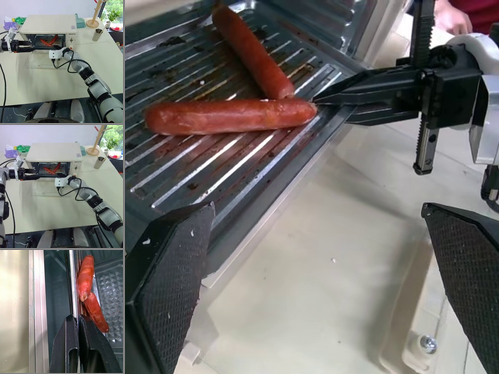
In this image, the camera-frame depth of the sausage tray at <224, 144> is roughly 19.3 centimeters.
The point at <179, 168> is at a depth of 17.4 centimeters.
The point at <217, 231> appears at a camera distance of 15.9 centimeters.
